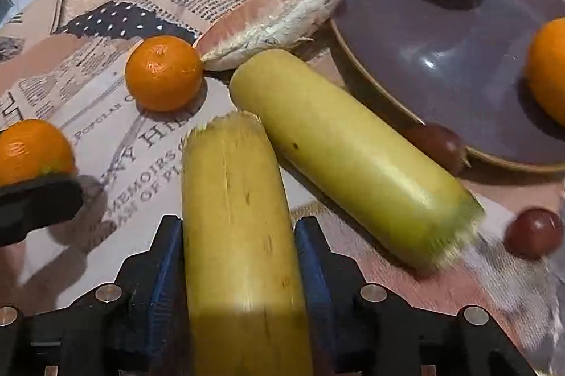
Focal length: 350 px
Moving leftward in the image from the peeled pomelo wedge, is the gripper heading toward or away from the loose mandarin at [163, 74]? toward
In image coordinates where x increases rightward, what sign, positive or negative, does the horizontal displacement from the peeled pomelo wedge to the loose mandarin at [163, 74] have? negative
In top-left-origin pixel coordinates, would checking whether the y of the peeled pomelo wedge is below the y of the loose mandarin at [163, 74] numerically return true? yes
